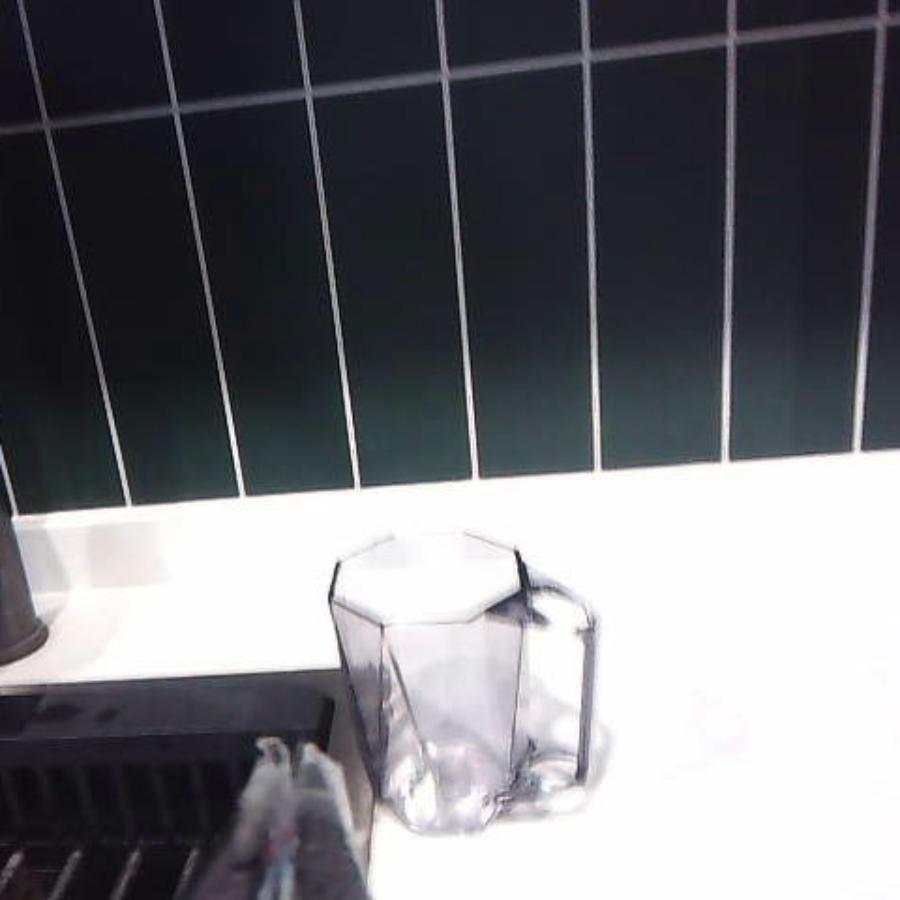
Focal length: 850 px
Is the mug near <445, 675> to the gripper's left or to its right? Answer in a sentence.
Aligning the TCP with the mug near <445, 675> requires a shift to the right.

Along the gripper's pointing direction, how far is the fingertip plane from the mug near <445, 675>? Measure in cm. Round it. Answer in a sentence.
Along the tool axis, the mug near <445, 675> sits beyond the tool tip by 16 cm.

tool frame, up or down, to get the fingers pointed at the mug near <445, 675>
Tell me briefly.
You'd move down.

